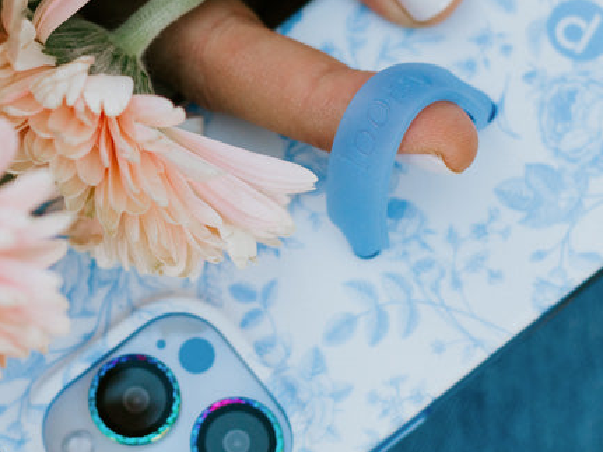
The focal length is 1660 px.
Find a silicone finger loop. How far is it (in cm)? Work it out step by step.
Pixel: (382, 143)
Edge pixels: (337, 227), (434, 66)
Apparent size = √((434 - 337)² + (227 - 66)²) = 188 px
Physical size ≈ 3.3 cm
Distance from the camera = focal length × physical size / apparent size = 1660 × 3.3 / 188 = 29.1 cm
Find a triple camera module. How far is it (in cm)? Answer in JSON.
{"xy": [165, 434], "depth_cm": 31.6}
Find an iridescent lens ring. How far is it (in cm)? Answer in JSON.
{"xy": [274, 435], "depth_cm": 31.0}
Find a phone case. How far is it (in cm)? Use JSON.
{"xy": [437, 262], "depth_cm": 31.1}
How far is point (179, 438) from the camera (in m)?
0.32
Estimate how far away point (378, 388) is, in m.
0.31
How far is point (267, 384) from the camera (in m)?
0.31
